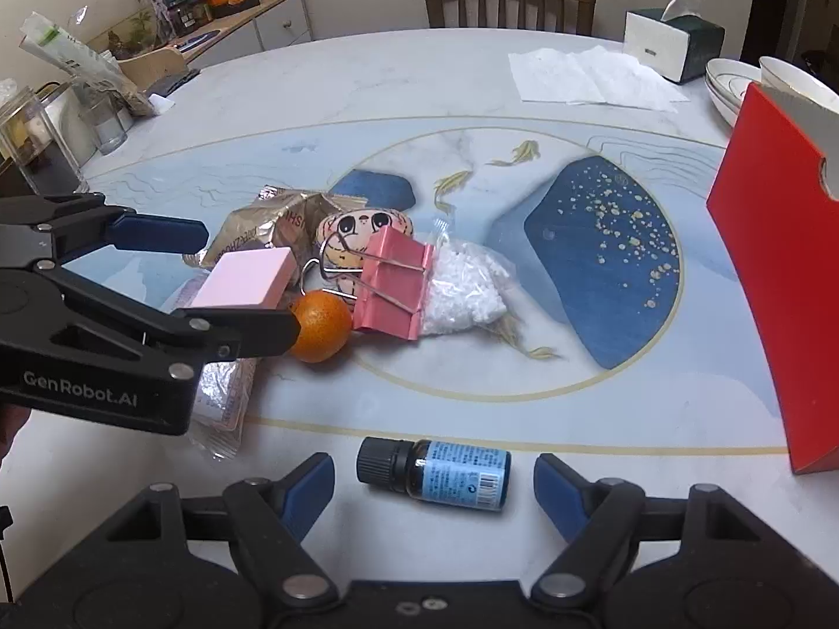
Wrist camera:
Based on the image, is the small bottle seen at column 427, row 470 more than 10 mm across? Yep
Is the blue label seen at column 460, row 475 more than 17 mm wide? Yep
